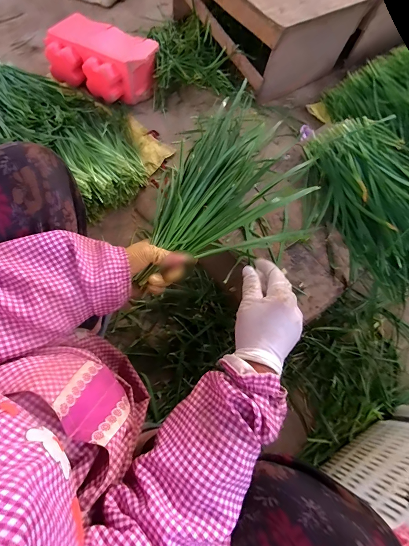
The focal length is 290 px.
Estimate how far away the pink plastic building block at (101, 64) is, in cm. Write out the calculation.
Edge pixels: (44, 40), (153, 79)
Physical size ≈ 39.3 cm
Size in the image = √((153 − 44)² + (79 − 40)²) = 116 px
Distance from the camera = focal length × physical size / size in the image = 290 × 39.3 / 116 = 98.2 cm
